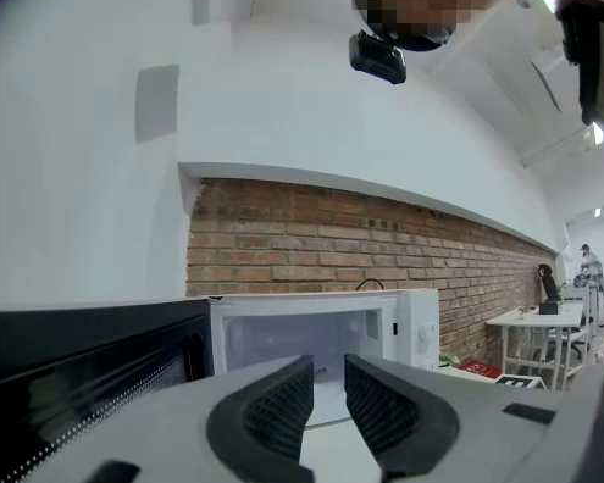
How far does the camera sit from the spot at (x=201, y=357)? A rough figure will do. About 0.20 metres
Compare the depth of the spot at (x=198, y=154) and the spot at (x=477, y=277); which is closer to the camera? The spot at (x=198, y=154)
Give me the range from the camera to the spot at (x=286, y=133). A rough figure will do. About 0.61 metres
depth from camera for the spot at (x=443, y=131)
A rough figure will do. About 0.84 metres
From where this photo was taken, how far away is the spot at (x=475, y=351)? A rough figure will do. About 0.70 metres
From this vantage point, how far off is the spot at (x=259, y=368)? A rough figure will do. About 0.09 metres
How distant is the spot at (x=475, y=351) from the spot at (x=259, y=368)? A rough figure will do. About 1.36 metres
